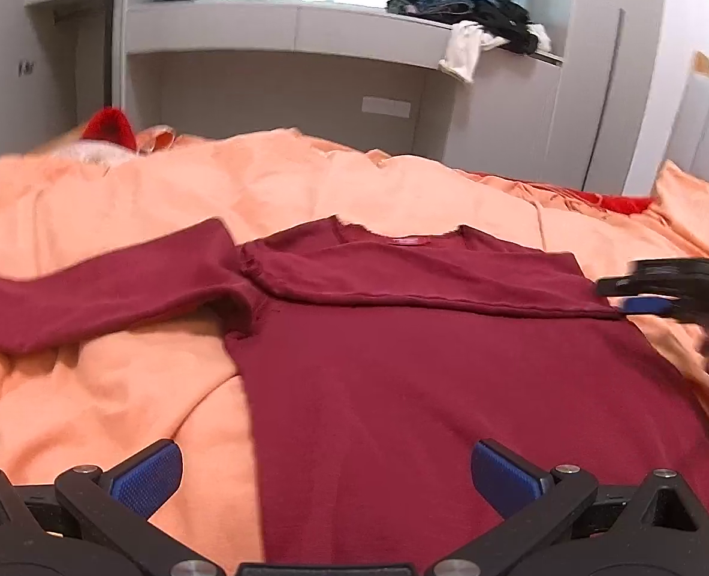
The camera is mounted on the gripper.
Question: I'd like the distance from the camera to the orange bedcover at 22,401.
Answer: 24.5 centimeters.

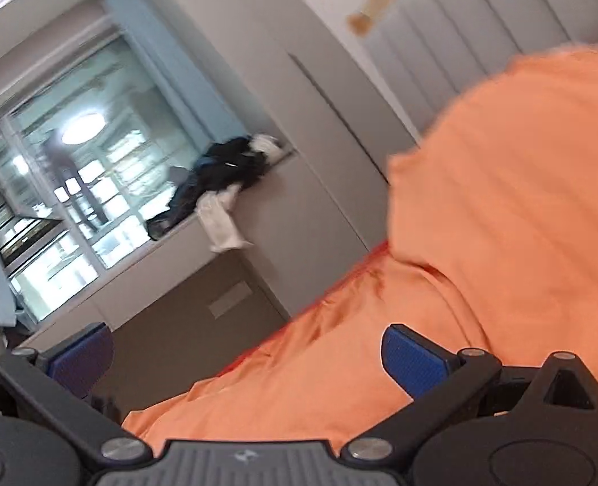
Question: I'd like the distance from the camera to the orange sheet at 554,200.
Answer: 39.8 centimeters.

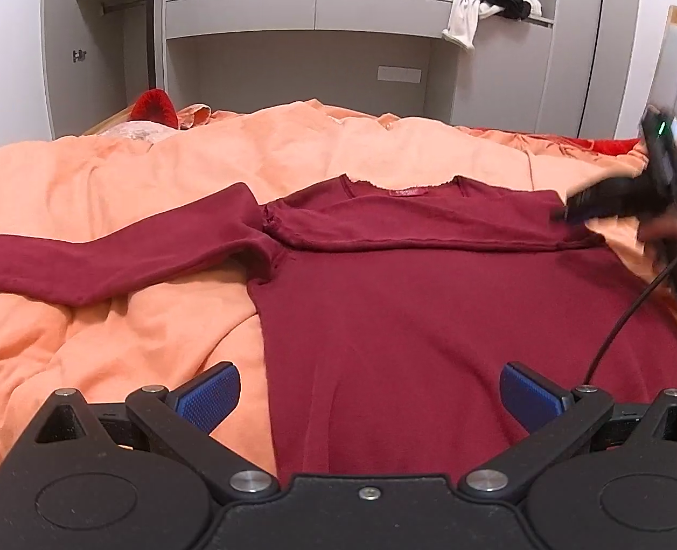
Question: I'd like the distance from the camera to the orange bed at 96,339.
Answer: 30.9 centimeters.

